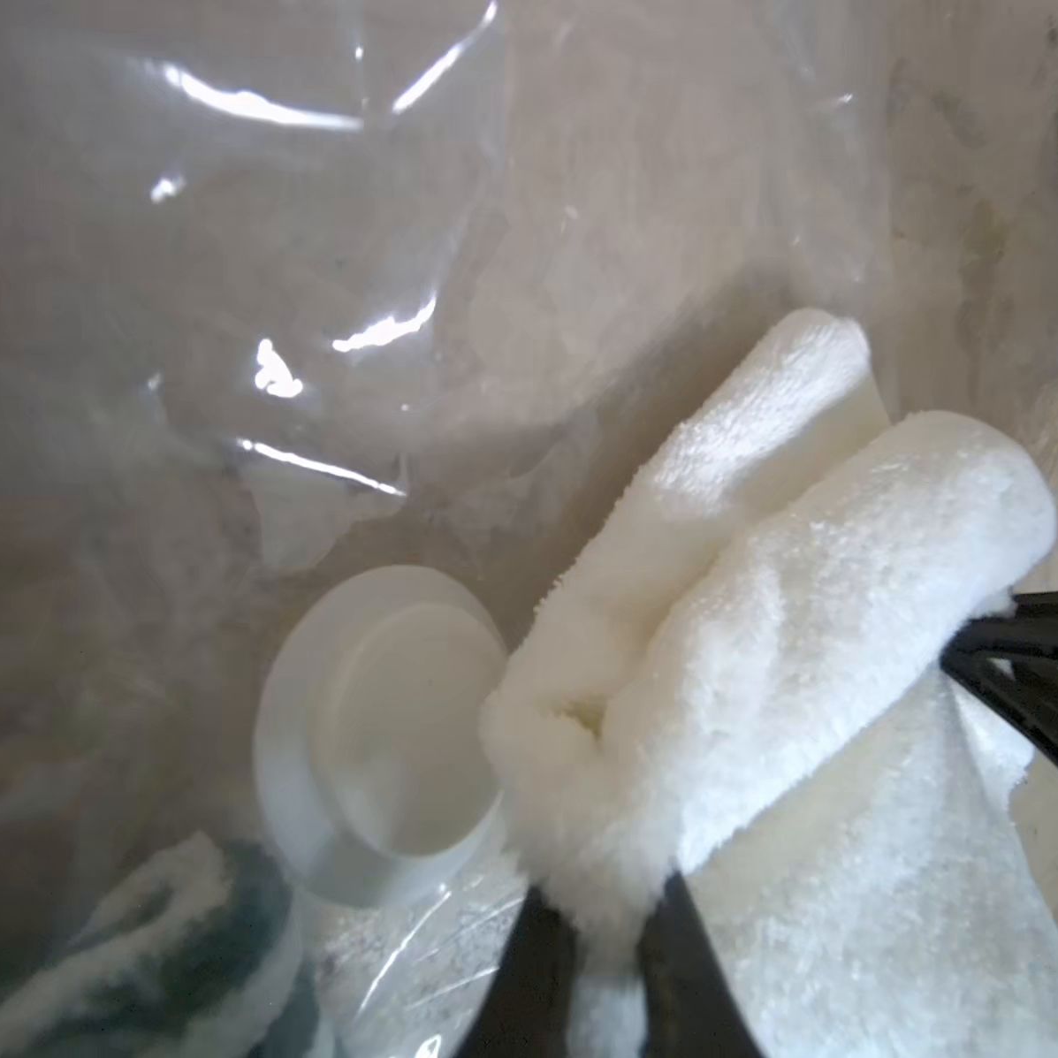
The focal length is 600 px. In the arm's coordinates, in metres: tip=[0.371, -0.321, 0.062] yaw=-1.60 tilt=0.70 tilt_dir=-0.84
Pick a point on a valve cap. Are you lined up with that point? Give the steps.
Valve cap: at (384, 734)
Spot straight below the gripper: (500, 751)
Error right in the picture ≈ -0.025 m
Error up in the picture ≈ 0.008 m
Picture right, in the arm's axes = (cos(yaw), sin(yaw)) = (cos(-1.60), sin(-1.60)) = (-0.029, -1.000)
Picture up, in the arm's axes = (-sin(yaw), cos(yaw)) = (1.000, -0.029)
Move = error right * picture right + error up * picture up = -0.025 * (-0.029, -1.000) + 0.008 * (1.000, -0.029) = (0.009, 0.025) m
New position = tip + move = (0.371, -0.321) + (0.009, 0.025) = (0.380, -0.296) m
Length of the move = sqrt(0.009^2 + 0.025^2) = 0.027 m
Lined up (within 0.02 m)? 0.027 >= 0.02, so no
